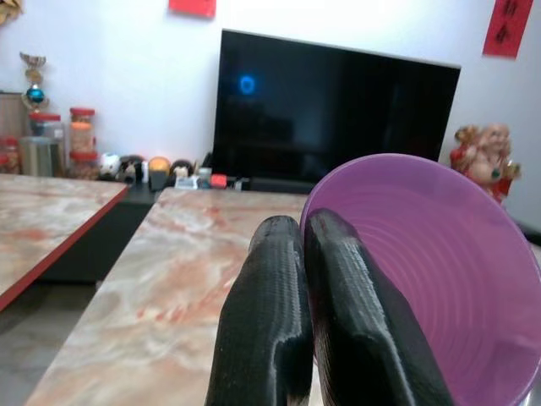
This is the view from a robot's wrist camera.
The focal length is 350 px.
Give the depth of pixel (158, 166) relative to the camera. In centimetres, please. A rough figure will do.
~156 centimetres.

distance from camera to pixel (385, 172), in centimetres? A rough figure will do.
~12 centimetres.

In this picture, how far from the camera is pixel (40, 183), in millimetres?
~878 millimetres.

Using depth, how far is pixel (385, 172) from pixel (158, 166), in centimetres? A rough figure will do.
~155 centimetres.

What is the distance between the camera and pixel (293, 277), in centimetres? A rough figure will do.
~7 centimetres.

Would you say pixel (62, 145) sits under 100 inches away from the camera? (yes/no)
Yes.

